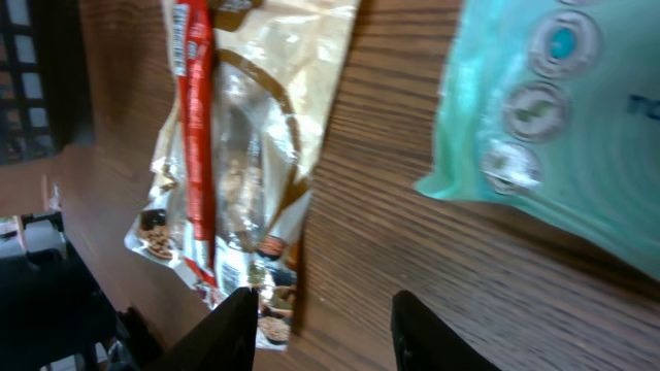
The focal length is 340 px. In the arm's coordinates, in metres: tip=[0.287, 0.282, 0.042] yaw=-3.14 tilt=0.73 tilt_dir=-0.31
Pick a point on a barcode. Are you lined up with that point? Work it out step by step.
Barcode: at (179, 44)
Going straight down, the gripper lands at: (413, 249)
Gap right in the image ~ -0.108 m
Gap up in the image ~ 0.084 m
Image right, in the arm's axes = (cos(yaw), sin(yaw)) = (cos(-3.14), sin(-3.14)) = (-1.000, -0.002)
Image up, in the arm's axes = (-sin(yaw), cos(yaw)) = (0.002, -1.000)
Move = gap right * image right + gap up * image up = -0.108 * (-1.000, -0.002) + 0.084 * (0.002, -1.000) = (0.108, -0.084) m
Goal = tip + move = (0.287, 0.282) + (0.108, -0.084) = (0.395, 0.198) m
Distance to move = sqrt(0.108**2 + (-0.084)**2) = 0.137 m
Lined up (within 0.02 m)? 0.137 >= 0.02, so no
